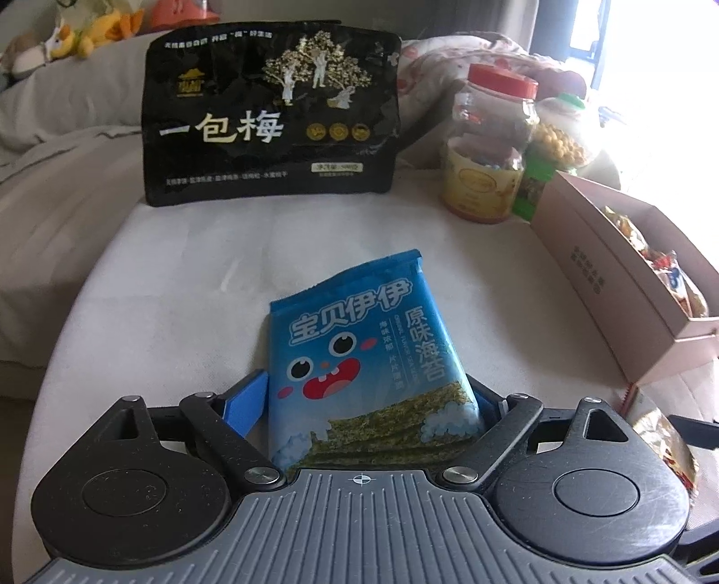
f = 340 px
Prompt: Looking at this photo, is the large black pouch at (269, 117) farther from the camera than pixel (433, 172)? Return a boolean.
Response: false

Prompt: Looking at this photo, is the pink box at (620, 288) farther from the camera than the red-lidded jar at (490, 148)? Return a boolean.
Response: false

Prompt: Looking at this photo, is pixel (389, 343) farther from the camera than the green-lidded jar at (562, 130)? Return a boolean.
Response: false

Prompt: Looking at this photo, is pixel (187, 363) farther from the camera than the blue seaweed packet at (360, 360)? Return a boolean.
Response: true

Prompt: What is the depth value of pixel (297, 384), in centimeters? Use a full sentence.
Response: The z-distance from the camera to pixel (297, 384) is 13.4 centimeters.

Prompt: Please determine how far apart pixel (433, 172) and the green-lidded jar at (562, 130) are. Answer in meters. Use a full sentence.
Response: The direct distance between pixel (433, 172) and the green-lidded jar at (562, 130) works out to 0.155 meters.

